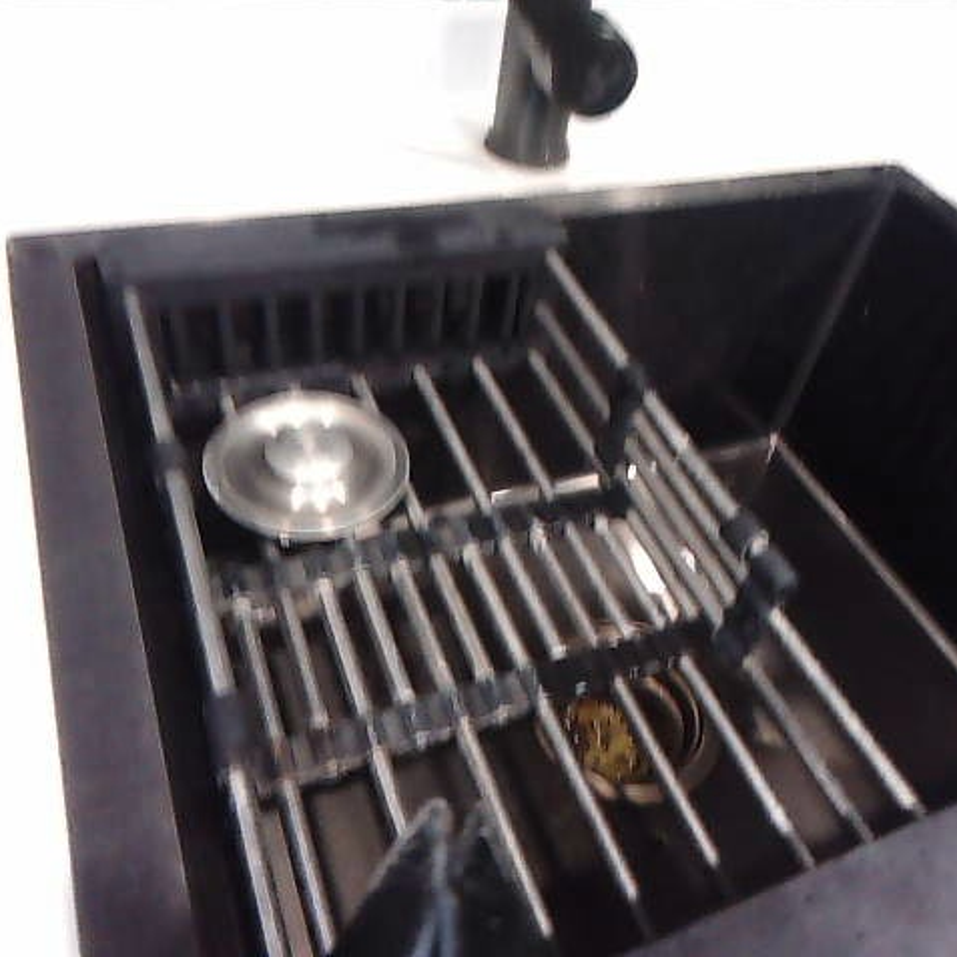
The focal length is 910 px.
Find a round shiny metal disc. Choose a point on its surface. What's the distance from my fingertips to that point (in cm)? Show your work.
Where the fingertips would meet: pixel (455, 843), depth ~ 9.5 cm
Round shiny metal disc: pixel (307, 466), depth ~ 38.8 cm
Ahead = object depth - fingertip depth = 38.8 - 9.5 = 29.3 cm
Right of the fingertips ~ -9.2 cm
Down from the fingertips ~ -4.3 cm
Total distance = sqrt(ahead**2 + right**2 + down**2) = sqrt(29.3**2 + (-9.2)**2 + (-4.3)**2) = 31.0 cm
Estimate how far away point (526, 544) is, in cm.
40.9
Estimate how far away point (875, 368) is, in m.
0.58
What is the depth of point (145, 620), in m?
0.27
